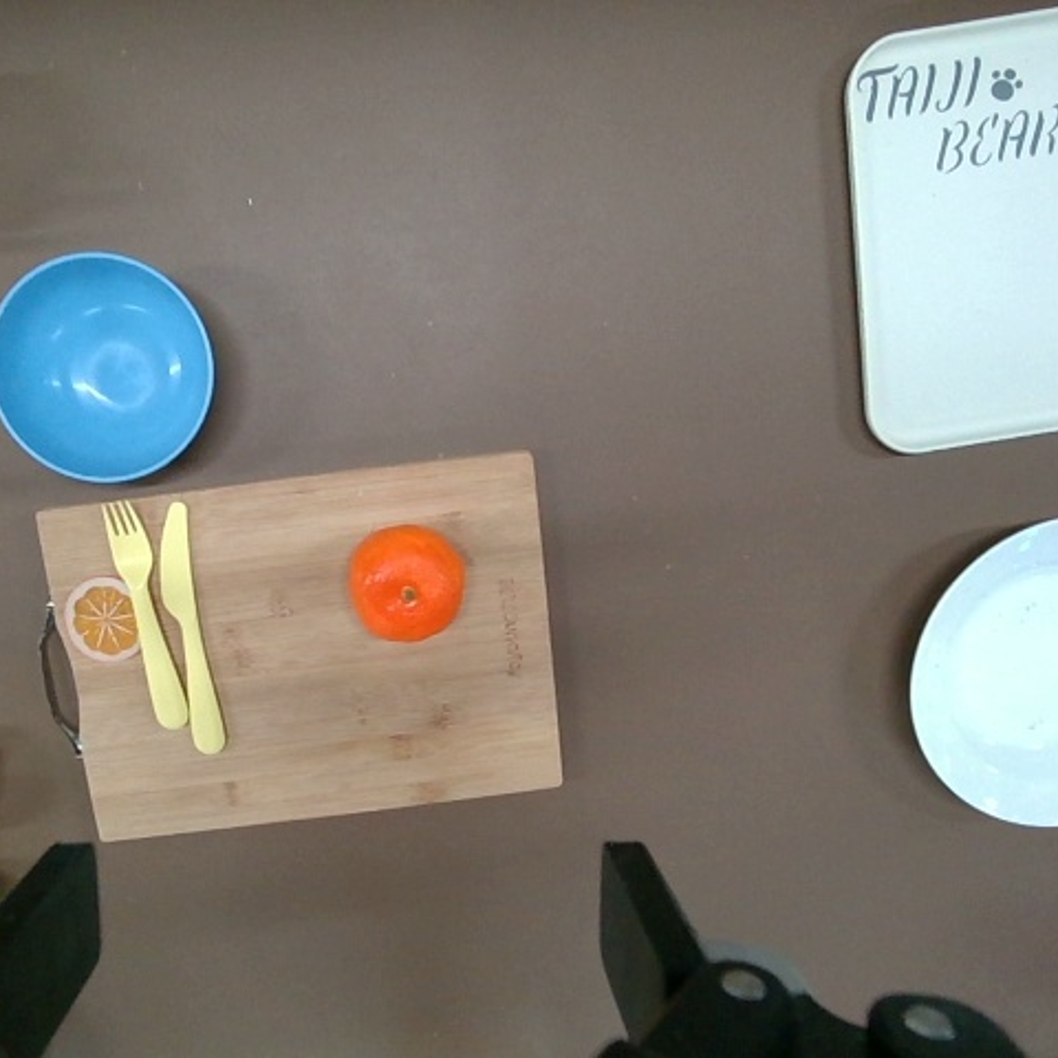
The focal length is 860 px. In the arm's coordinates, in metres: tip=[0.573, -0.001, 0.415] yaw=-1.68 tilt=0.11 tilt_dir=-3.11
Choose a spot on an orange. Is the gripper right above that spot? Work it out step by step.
Orange: at (406, 567)
Spot straight below the gripper: (380, 512)
Gap right in the image ~ 0.016 m
Gap up in the image ~ -0.023 m
Image right, in the arm's axes = (cos(yaw), sin(yaw)) = (cos(-1.68), sin(-1.68)) = (-0.109, -0.994)
Image up, in the arm's axes = (-sin(yaw), cos(yaw)) = (0.994, -0.109)
Move = gap right * image right + gap up * image up = 0.016 * (-0.109, -0.994) + (-0.023) * (0.994, -0.109) = (-0.025, -0.013) m
Goal = tip + move = (0.573, -0.001) + (-0.025, -0.013) = (0.548, -0.014) m
Length of the move = sqrt((-0.025)**2 + (-0.013)**2) = 0.028 m
Lined up (within 0.02 m)? 0.028 >= 0.02, so no
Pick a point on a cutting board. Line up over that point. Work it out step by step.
Cutting board: at (347, 721)
Spot straight below the gripper: (380, 512)
Gap right in the image ~ -0.026 m
Gap up in the image ~ -0.144 m
Image right, in the arm's axes = (cos(yaw), sin(yaw)) = (cos(-1.68), sin(-1.68)) = (-0.109, -0.994)
Image up, in the arm's axes = (-sin(yaw), cos(yaw)) = (0.994, -0.109)
Move = gap right * image right + gap up * image up = -0.026 * (-0.109, -0.994) + (-0.144) * (0.994, -0.109) = (-0.140, 0.042) m
Goal = tip + move = (0.573, -0.001) + (-0.140, 0.042) = (0.433, 0.041) m
Length of the move = sqrt((-0.140)**2 + 0.042**2) = 0.146 m
Lined up before the move (within 0.02 m)? 0.146 >= 0.02, so no
